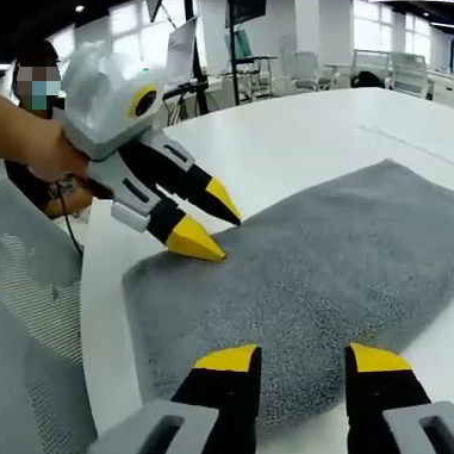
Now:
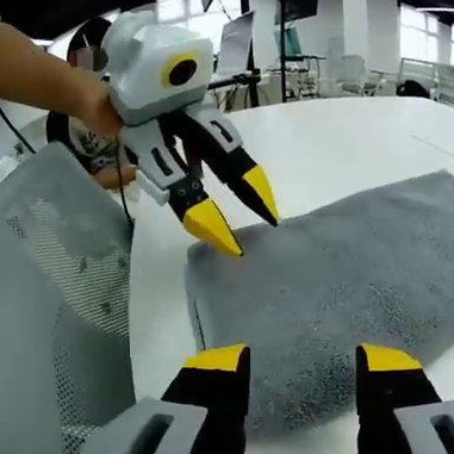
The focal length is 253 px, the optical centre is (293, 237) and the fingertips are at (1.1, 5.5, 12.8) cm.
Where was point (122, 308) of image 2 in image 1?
[77, 335]
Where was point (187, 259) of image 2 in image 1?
[123, 281]
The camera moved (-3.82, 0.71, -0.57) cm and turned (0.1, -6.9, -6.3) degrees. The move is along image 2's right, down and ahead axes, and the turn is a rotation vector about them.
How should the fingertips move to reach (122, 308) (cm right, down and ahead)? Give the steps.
Match in image 1: (77, 335)
Lens distortion: too large to triangulate
Estimated depth ≈ 20.0 cm
Right of the camera ≈ -16.9 cm
Down from the camera ≈ 6.9 cm
Offset = (right, down, depth) − fingertips = (-16.9, 6.9, 20.0) − (1.1, 5.5, 12.8) = (-18.0, 1.4, 7.2) cm
Would closing now pinch that exact spot? no
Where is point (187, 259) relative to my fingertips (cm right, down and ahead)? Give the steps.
Match in image 1: (123, 281)
Lens distortion: too large to triangulate
Estimated depth ≈ 24.4 cm
Right of the camera ≈ -10.9 cm
Down from the camera ≈ 2.2 cm
Offset = (right, down, depth) − fingertips = (-10.9, 2.2, 24.4) − (1.1, 5.5, 12.8) = (-12.0, -3.3, 11.6) cm
Would closing now pinch that exact spot? no
